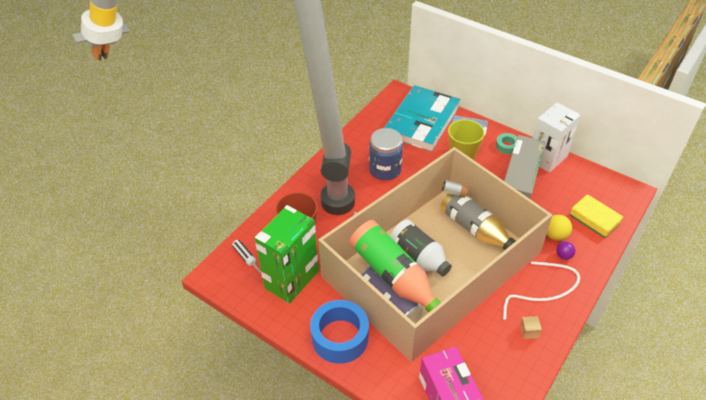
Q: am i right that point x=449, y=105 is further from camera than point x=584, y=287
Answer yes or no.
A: yes
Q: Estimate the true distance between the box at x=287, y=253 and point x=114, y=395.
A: 1.1 m
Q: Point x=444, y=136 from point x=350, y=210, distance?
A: 0.3 m
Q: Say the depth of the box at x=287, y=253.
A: 1.2 m
